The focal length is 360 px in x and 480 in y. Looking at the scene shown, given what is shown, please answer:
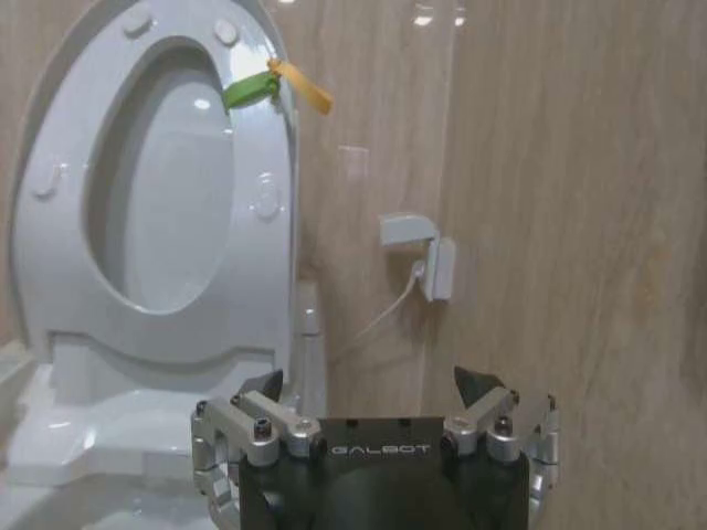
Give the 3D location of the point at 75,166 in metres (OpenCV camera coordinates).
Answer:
(-0.380, -0.104, 0.481)

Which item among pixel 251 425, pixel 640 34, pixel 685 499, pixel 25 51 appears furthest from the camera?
pixel 25 51

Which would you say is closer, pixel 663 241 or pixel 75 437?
pixel 663 241

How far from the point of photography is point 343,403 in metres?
0.90

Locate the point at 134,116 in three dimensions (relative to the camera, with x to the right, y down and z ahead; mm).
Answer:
(-331, -170, 530)

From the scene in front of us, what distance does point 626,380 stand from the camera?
0.29 meters

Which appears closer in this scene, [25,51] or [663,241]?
[663,241]

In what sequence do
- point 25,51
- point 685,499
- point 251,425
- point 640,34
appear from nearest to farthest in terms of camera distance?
point 251,425 < point 685,499 < point 640,34 < point 25,51

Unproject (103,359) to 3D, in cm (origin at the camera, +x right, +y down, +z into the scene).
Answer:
(-36.7, 9.8, 51.5)

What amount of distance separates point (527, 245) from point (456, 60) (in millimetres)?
468

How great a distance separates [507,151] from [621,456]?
0.34 m

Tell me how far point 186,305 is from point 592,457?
48.4 centimetres

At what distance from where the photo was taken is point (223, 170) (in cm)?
55.6

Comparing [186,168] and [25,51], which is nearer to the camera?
[186,168]

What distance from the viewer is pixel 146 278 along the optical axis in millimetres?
545

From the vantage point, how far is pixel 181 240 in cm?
55.3

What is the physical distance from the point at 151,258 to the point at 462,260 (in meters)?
0.54

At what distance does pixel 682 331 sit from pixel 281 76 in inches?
18.87

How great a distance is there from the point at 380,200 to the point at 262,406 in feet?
2.40

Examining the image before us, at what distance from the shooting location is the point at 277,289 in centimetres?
48.5

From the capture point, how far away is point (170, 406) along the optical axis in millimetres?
527

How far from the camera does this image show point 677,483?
0.809 ft

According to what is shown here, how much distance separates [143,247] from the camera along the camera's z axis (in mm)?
546
